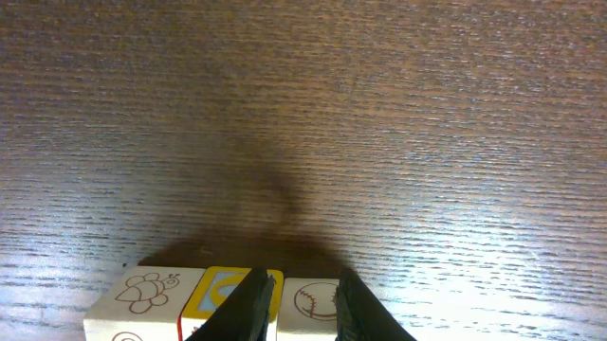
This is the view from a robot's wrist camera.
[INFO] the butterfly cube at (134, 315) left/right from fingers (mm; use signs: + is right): -52
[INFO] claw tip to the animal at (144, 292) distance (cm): 6
